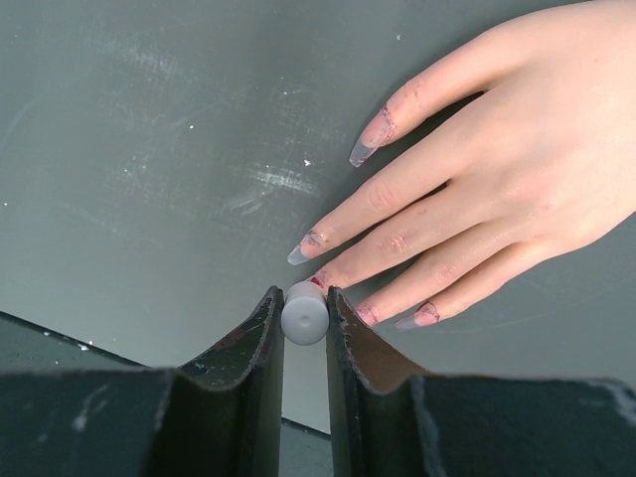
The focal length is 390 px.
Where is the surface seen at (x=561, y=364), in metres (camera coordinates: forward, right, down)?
(0.190, 0.120, 0.060)

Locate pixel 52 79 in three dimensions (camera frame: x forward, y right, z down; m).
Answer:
(0.177, -0.122, -0.074)

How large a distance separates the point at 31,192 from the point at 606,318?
0.939ft

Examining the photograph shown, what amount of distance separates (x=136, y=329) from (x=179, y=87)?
125 millimetres

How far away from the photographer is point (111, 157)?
184mm

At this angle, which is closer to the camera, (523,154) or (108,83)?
(523,154)

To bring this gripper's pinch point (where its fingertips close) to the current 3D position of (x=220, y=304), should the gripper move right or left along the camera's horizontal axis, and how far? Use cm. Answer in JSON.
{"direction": "left", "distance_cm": 4.6}

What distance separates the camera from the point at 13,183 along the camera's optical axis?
0.629ft

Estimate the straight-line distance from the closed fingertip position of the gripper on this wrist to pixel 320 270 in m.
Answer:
0.030

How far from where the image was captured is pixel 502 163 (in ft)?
0.437

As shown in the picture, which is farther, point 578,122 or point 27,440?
point 578,122

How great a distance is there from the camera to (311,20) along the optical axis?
16.1 centimetres

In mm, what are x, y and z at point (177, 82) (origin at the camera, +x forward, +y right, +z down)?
(172, -63, -71)

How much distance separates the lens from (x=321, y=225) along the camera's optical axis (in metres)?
0.167

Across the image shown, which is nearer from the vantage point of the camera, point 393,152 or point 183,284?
point 393,152

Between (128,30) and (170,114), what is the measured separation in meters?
0.039

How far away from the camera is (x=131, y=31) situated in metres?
0.168

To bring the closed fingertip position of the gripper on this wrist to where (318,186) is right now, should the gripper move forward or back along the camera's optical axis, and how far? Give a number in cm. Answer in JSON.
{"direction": "forward", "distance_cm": 2.9}

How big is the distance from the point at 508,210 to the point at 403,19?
8.8 centimetres

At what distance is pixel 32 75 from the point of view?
177mm

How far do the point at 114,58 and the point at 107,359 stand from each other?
154 mm

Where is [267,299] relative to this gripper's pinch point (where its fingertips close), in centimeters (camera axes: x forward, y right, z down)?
(-2.0, -1.3, -0.1)

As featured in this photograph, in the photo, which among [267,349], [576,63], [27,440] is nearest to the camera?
[27,440]

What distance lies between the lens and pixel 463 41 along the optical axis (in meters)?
0.157

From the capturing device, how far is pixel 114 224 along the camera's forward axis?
0.631 feet

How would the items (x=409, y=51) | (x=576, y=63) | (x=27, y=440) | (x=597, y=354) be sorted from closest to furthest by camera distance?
(x=27, y=440), (x=576, y=63), (x=409, y=51), (x=597, y=354)

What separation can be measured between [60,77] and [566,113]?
0.683ft
